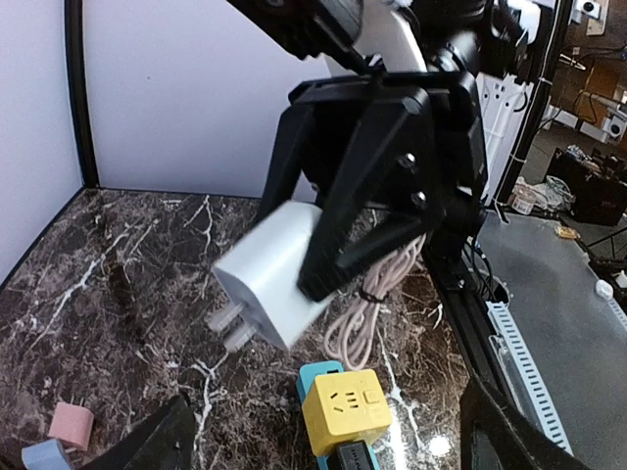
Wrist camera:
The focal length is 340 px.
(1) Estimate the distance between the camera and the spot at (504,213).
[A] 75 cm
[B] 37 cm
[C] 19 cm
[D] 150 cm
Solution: A
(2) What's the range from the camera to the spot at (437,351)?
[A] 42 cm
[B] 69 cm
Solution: A
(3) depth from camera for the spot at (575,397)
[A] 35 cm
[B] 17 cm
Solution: A
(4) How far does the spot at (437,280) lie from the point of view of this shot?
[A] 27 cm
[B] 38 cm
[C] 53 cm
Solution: C
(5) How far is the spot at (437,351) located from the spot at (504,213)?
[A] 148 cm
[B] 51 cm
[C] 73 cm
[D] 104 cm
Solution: B
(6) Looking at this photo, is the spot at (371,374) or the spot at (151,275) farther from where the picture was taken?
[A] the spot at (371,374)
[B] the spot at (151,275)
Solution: B
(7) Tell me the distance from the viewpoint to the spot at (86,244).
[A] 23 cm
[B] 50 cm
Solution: B
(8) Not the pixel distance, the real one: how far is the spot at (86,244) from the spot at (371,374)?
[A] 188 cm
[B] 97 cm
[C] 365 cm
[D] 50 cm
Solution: D
